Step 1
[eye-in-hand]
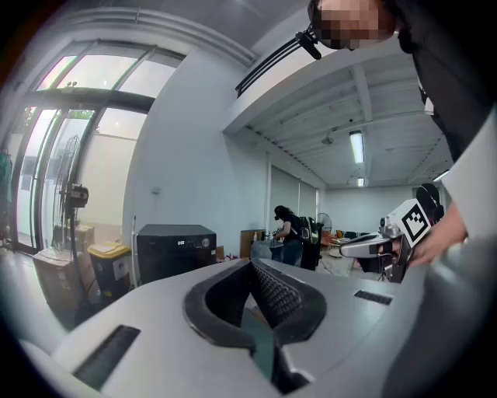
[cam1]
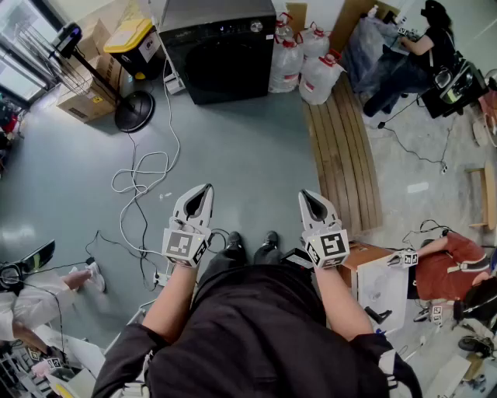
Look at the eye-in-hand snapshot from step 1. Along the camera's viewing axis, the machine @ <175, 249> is 0.73 metres out.
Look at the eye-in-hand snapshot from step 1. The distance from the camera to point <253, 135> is 2.20 metres.
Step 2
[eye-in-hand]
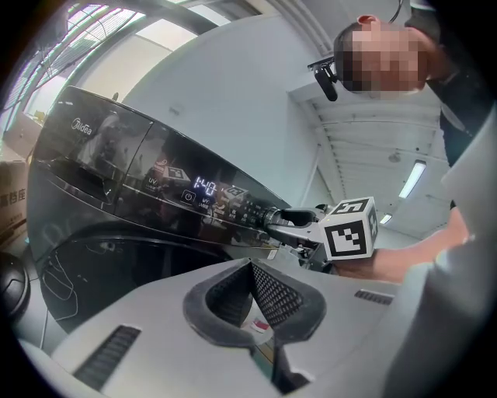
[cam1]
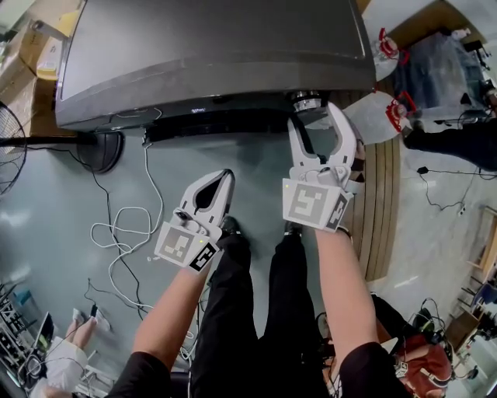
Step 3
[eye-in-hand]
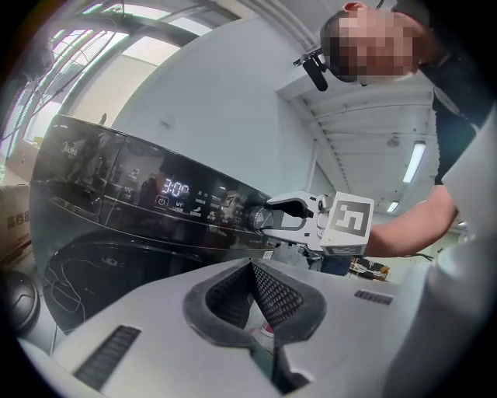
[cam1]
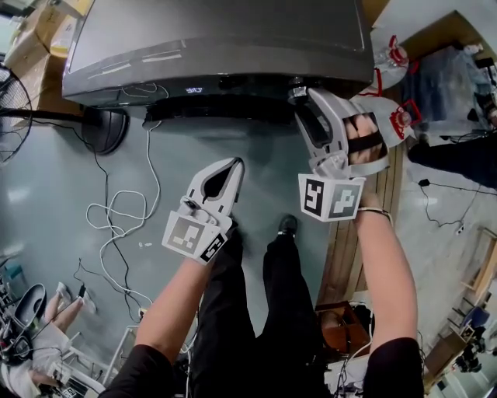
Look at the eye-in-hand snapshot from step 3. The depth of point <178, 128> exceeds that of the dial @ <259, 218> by 0.50 metres.
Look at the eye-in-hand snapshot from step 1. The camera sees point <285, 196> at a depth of 3.26 metres.
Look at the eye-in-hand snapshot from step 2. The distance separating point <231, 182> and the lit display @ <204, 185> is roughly 0.05 metres.
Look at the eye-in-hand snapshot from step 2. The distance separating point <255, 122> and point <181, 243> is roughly 1.26 metres.
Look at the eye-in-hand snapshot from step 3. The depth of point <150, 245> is 0.14 metres.
